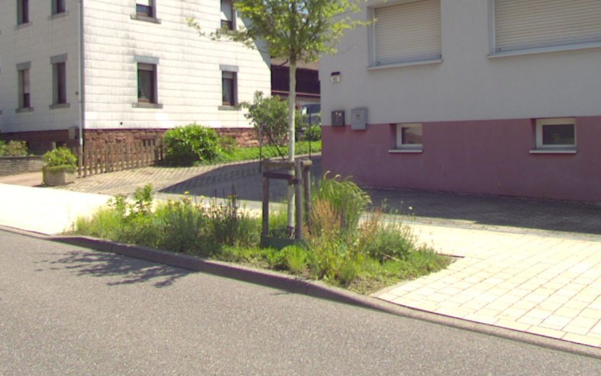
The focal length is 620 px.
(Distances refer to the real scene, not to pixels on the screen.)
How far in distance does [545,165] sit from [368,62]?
4.17 metres

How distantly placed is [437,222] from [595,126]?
3400 millimetres

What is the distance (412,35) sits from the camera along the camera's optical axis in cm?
1282

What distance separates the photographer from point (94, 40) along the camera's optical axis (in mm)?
20153

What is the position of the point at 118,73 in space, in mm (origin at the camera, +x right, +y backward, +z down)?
(-6320, -20954, -3838)

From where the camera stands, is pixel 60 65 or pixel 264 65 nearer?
pixel 60 65

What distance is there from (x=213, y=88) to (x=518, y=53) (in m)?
15.2

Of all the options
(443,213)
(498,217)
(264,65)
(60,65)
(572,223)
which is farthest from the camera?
(264,65)

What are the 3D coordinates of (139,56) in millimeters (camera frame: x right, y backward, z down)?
(-5770, -21567, -4534)

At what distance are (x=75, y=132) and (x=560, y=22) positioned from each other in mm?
15239

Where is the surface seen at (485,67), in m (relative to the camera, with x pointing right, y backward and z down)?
(3.46, -11.64, -2.20)

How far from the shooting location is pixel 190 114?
23.6 meters

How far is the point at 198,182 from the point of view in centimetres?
1536

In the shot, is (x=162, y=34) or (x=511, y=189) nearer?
(x=511, y=189)

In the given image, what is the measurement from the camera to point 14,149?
19.8m

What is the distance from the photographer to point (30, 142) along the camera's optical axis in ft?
73.1

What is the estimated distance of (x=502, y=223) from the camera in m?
9.19

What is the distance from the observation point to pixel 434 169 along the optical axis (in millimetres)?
12442

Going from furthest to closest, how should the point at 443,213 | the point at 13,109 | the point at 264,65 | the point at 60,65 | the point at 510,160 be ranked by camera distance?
the point at 264,65
the point at 13,109
the point at 60,65
the point at 510,160
the point at 443,213

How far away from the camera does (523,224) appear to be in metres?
9.06

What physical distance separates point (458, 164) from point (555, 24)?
3.02 m

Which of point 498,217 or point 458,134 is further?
point 458,134

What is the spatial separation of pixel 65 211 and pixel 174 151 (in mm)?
7610
